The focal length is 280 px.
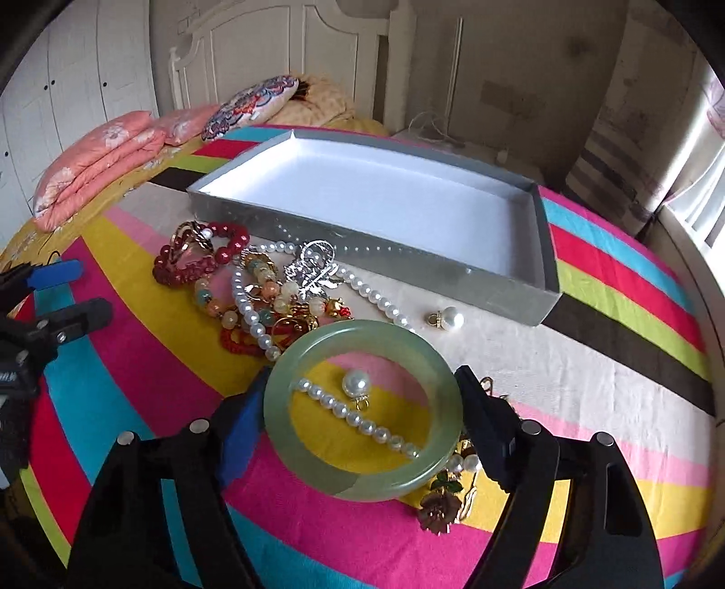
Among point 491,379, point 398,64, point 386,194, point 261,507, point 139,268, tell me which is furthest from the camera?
point 398,64

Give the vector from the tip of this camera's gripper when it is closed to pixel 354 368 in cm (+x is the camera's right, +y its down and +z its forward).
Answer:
(-0.6, -0.2, 0.9)

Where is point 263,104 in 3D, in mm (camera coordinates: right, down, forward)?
(-297, -579, 642)

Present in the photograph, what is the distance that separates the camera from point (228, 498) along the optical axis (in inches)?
3.59

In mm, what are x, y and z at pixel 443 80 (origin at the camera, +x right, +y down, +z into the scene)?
(271, -748, 708)

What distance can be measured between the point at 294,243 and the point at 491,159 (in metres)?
0.803

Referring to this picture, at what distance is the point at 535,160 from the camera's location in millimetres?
761

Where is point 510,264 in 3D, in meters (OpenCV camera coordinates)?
(0.111, -0.027, 0.192)

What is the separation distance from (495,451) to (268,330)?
11.7 centimetres

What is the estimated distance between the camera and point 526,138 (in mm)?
727

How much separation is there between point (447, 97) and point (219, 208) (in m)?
0.894

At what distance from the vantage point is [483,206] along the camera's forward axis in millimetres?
243

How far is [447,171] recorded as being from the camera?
0.266m

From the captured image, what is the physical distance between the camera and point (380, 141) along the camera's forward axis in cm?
27.4

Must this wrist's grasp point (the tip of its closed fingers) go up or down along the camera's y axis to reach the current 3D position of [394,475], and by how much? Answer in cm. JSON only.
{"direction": "down", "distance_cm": 2.2}

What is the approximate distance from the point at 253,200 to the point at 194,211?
58 mm

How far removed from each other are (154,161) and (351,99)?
32.81 inches

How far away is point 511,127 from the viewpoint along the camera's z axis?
28.68 inches

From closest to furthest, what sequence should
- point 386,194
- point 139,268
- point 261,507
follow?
1. point 261,507
2. point 139,268
3. point 386,194

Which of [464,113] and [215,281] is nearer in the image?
[215,281]

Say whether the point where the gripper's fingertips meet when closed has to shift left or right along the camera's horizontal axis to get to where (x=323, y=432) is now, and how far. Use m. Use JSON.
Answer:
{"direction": "left", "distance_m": 0.020}

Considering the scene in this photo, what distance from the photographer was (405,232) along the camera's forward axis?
209 millimetres

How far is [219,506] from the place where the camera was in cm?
4.2

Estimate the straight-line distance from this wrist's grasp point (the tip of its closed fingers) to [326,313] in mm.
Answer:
41

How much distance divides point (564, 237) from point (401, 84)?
0.867m

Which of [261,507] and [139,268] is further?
[139,268]

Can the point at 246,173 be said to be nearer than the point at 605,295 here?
No
